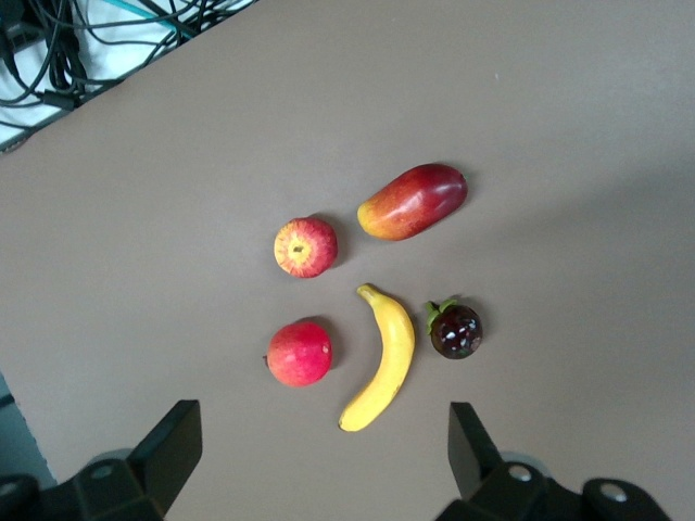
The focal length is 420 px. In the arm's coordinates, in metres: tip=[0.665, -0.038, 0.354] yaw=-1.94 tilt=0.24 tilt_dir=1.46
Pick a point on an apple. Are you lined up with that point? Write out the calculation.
Apple: at (305, 246)
Spot straight below the gripper: (409, 273)
Offset right in the image ≈ -0.107 m
Offset up in the image ≈ 0.038 m
Image right, in the arm's axes = (cos(yaw), sin(yaw)) = (cos(-1.94), sin(-1.94)) = (-0.361, -0.933)
Image up, in the arm's axes = (-sin(yaw), cos(yaw)) = (0.933, -0.361)
Move = offset right × image right + offset up × image up = -0.107 × (-0.361, -0.933) + 0.038 × (0.933, -0.361) = (0.074, 0.086) m
Target = tip + move = (0.665, -0.038) + (0.074, 0.086) = (0.739, 0.048) m
Distance to move = √(0.074² + 0.086²) = 0.113 m
Lined up (within 0.02 m)? 0.113 ≥ 0.02, so no
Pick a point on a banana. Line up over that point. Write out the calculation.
Banana: at (386, 358)
Spot straight below the gripper: (409, 273)
Offset right in the image ≈ -0.024 m
Offset up in the image ≈ -0.098 m
Image right, in the arm's axes = (cos(yaw), sin(yaw)) = (cos(-1.94), sin(-1.94)) = (-0.361, -0.933)
Image up, in the arm's axes = (-sin(yaw), cos(yaw)) = (0.933, -0.361)
Move = offset right × image right + offset up × image up = -0.024 × (-0.361, -0.933) + (-0.098) × (0.933, -0.361) = (-0.083, 0.058) m
Target = tip + move = (0.665, -0.038) + (-0.083, 0.058) = (0.582, 0.020) m
Distance to move = √((-0.083)² + 0.058²) = 0.101 m
Lined up to begin with (within 0.02 m)? 0.101 ≥ 0.02, so no
